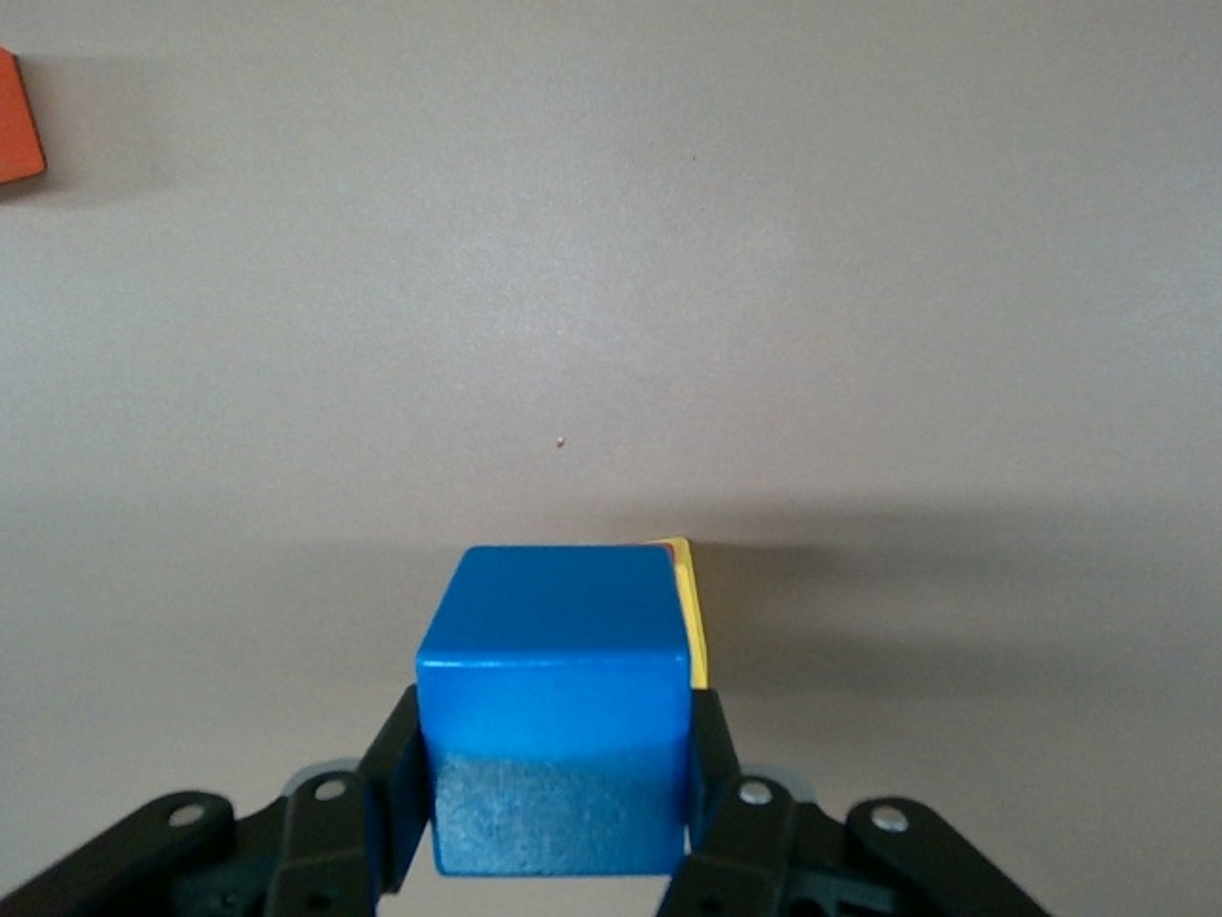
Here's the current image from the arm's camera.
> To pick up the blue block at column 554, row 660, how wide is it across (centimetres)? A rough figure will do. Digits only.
5
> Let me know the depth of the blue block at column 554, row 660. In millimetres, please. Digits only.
130
